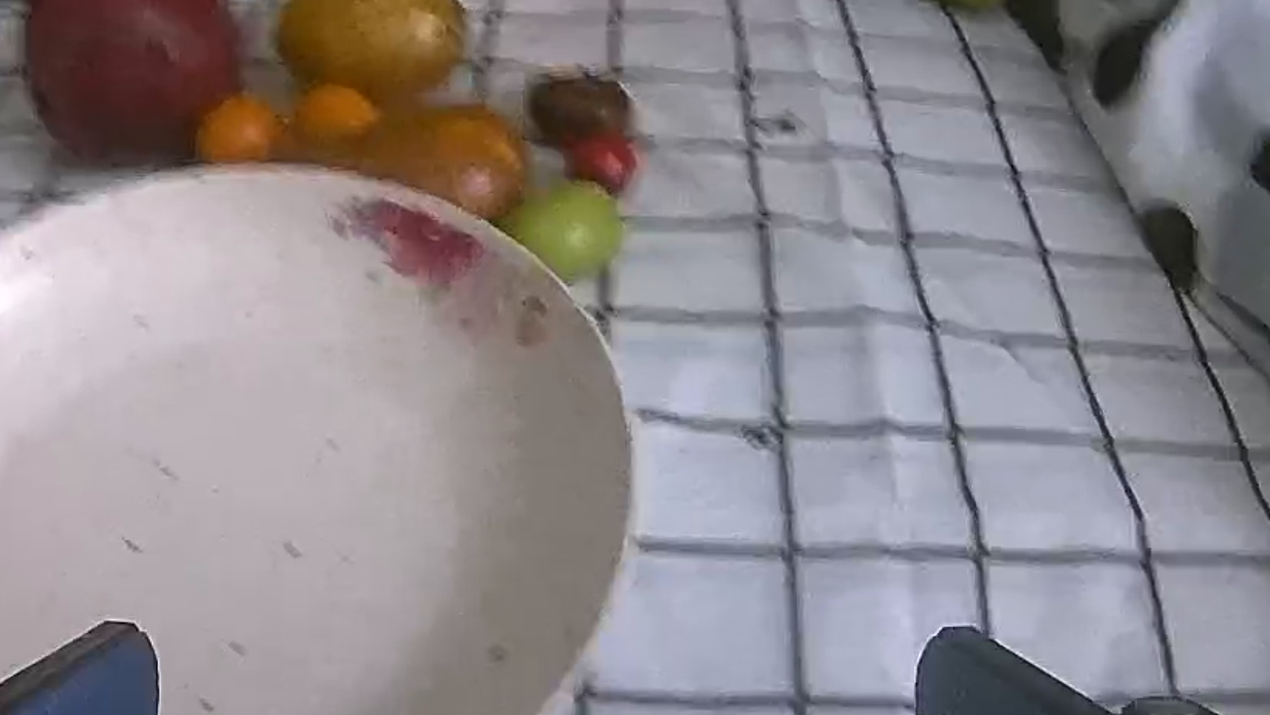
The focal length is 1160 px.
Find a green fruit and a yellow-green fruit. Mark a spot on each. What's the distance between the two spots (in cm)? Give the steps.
Green fruit: at (568, 223), depth: about 31.6 cm
Yellow-green fruit: at (379, 28), depth: about 35.3 cm
Difference in the image plane: about 8.9 cm
Depth difference = 35.3 - 31.6 = 3.7 cm
Straight-line distance = sqrt(difference in the image plane^2 + depth difference^2) = sqrt(8.9^2 + 3.7^2) = 9.6 cm
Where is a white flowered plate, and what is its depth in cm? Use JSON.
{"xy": [302, 426], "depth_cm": 28.3}
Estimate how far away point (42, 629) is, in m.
0.24
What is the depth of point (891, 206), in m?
0.35
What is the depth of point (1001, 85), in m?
0.40
